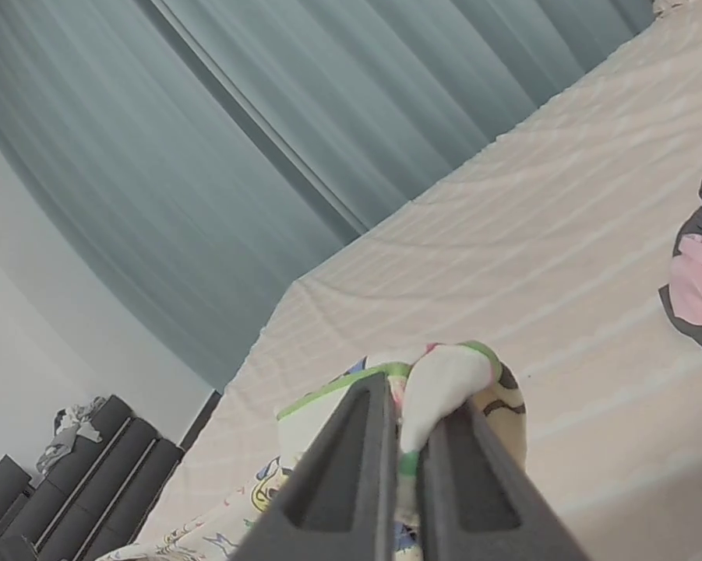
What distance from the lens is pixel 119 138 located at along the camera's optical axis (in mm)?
1677

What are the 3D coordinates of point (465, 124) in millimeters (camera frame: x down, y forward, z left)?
(-519, 1251, -388)

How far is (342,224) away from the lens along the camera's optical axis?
5.284 feet

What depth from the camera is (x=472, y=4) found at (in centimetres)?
101.5

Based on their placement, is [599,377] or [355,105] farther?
[355,105]

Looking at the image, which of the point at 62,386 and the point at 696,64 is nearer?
the point at 696,64

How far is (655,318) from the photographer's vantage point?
31.9cm

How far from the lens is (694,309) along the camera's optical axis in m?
0.261

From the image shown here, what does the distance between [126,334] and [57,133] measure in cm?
120.1

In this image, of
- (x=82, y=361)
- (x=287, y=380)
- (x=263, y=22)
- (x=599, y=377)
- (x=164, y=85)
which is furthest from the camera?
(x=82, y=361)

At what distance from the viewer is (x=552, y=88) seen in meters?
1.101

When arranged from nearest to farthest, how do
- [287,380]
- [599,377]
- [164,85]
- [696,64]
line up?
1. [599,377]
2. [696,64]
3. [287,380]
4. [164,85]

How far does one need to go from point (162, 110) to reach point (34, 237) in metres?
1.306

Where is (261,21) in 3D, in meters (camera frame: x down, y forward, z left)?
(-0.892, 1.215, 0.343)

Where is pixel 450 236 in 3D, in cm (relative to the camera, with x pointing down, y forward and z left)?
(-8.6, 80.5, -20.3)

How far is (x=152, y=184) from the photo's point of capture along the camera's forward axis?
1.770 metres

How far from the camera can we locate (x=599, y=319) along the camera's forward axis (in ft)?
1.236

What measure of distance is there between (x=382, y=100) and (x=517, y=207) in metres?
0.806

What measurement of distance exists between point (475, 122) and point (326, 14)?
2.098 feet

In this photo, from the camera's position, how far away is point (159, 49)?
137.2 centimetres

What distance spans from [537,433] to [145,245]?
6.879 feet

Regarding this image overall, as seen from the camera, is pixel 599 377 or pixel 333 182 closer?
pixel 599 377

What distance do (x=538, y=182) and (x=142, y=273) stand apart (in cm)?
211.1
